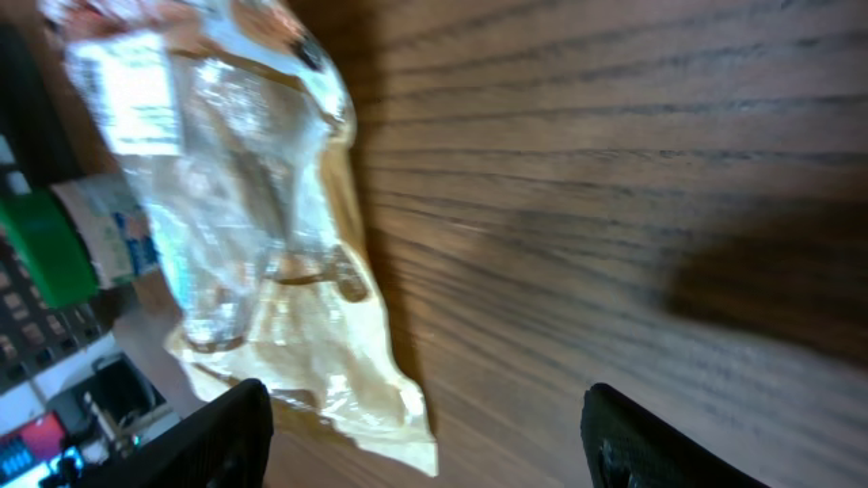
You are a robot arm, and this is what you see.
the green lid left/right of gripper: left
fingertip offset to the white barcode label: left by 109 millimeters, then up by 64 millimeters, then forward by 90 millimeters
the green lid forward separation from the fingertips along the tool axis: 146 millimeters
